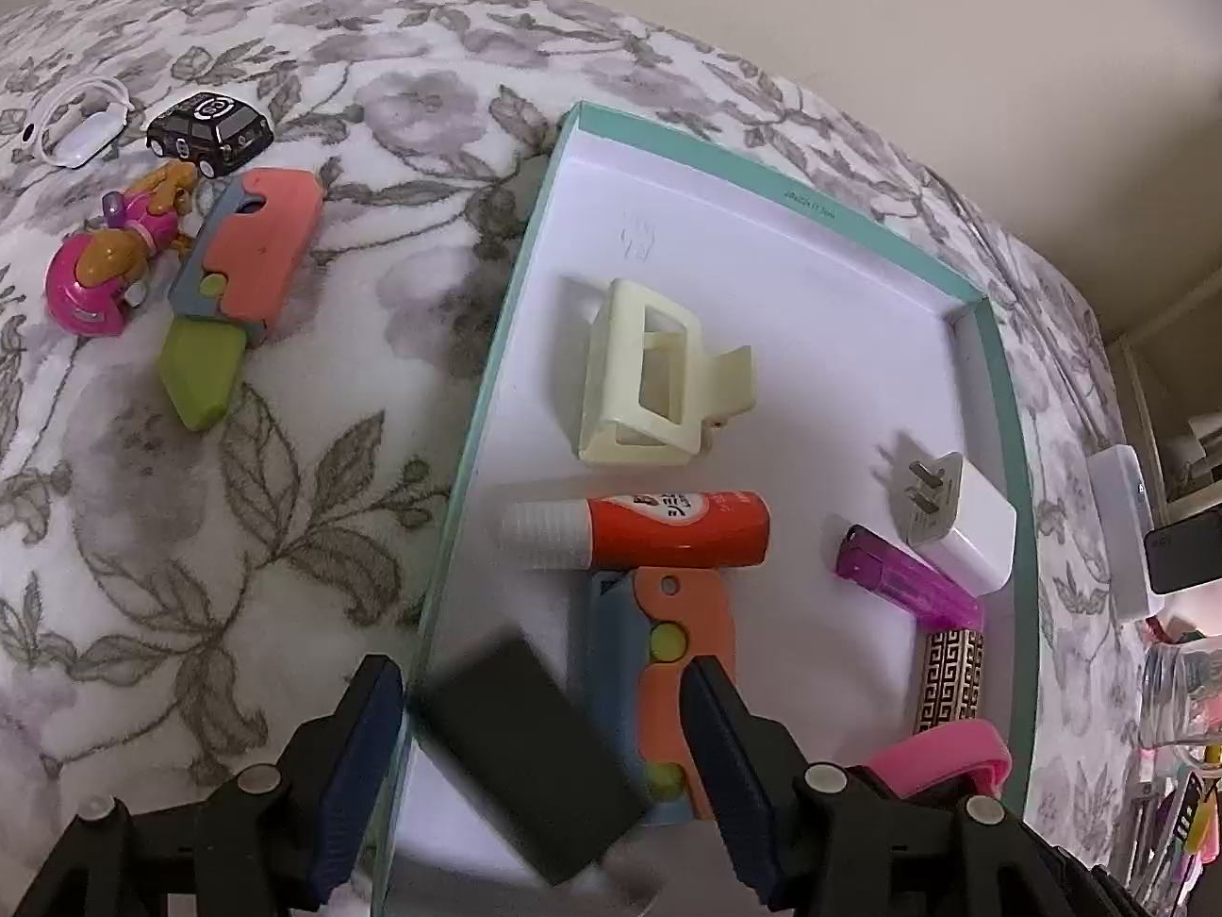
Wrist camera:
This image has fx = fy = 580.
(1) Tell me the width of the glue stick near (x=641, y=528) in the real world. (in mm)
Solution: 19 mm
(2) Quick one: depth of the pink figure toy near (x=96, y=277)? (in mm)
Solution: 136 mm
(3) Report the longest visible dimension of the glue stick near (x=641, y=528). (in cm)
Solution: 7.6 cm
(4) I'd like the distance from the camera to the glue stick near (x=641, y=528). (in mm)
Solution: 151 mm
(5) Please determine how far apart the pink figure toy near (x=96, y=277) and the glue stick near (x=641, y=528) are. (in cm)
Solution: 19.0 cm
